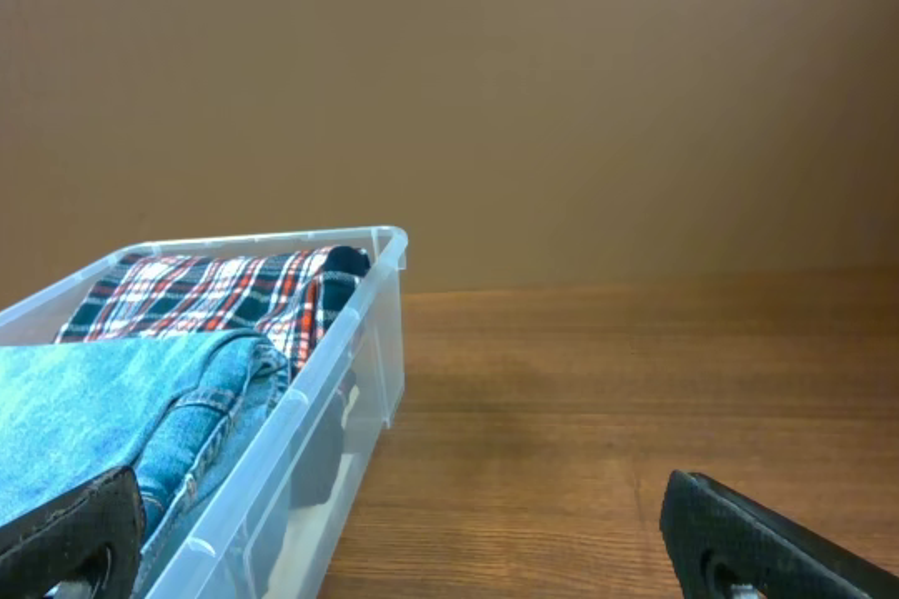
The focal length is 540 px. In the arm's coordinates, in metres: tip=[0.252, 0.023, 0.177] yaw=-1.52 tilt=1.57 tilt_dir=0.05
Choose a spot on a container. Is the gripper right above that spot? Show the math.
Container: pixel (257, 548)
Going straight down, the gripper lands: below the image
Error right in the image ≈ -0.072 m
Error up in the image ≈ 0.074 m
Image right, in the arm's axes = (cos(yaw), sin(yaw)) = (cos(-1.52), sin(-1.52)) = (0.051, -0.999)
Image up, in the arm's axes = (-sin(yaw), cos(yaw)) = (0.999, 0.051)
Move = error right × image right + error up × image up = -0.072 × (0.051, -0.999) + 0.074 × (0.999, 0.051) = (0.070, 0.076) m
Goal = tip + move = (0.252, 0.023) + (0.070, 0.076) = (0.322, 0.099) m
Length of the move = √(0.070² + 0.076²) = 0.103 m
Lined up (within 0.02 m)? 0.103 ≥ 0.02, so no
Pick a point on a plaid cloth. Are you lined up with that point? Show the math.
Plaid cloth: pixel (163, 297)
Going straight down, the gripper lands: below the image
Error right in the image ≈ -0.200 m
Error up in the image ≈ 0.292 m
Image right, in the arm's axes = (cos(yaw), sin(yaw)) = (cos(-1.52), sin(-1.52)) = (0.051, -0.999)
Image up, in the arm's axes = (-sin(yaw), cos(yaw)) = (0.999, 0.051)
Move = error right × image right + error up × image up = -0.200 × (0.051, -0.999) + 0.292 × (0.999, 0.051) = (0.282, 0.215) m
Goal = tip + move = (0.252, 0.023) + (0.282, 0.215) = (0.534, 0.238) m
Length of the move = √(0.282² + 0.215²) = 0.355 m
Lined up (within 0.02 m)? 0.355 ≥ 0.02, so no
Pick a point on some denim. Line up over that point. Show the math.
Denim: pixel (15, 418)
Going straight down, the gripper lands: below the image
Error right in the image ≈ -0.205 m
Error up in the image ≈ 0.139 m
Image right, in the arm's axes = (cos(yaw), sin(yaw)) = (cos(-1.52), sin(-1.52)) = (0.051, -0.999)
Image up, in the arm's axes = (-sin(yaw), cos(yaw)) = (0.999, 0.051)
Move = error right × image right + error up × image up = -0.205 × (0.051, -0.999) + 0.139 × (0.999, 0.051) = (0.128, 0.212) m
Goal = tip + move = (0.252, 0.023) + (0.128, 0.212) = (0.380, 0.235) m
Length of the move = √(0.128² + 0.212²) = 0.248 m
Lined up before the move (within 0.02 m)? 0.248 ≥ 0.02, so no
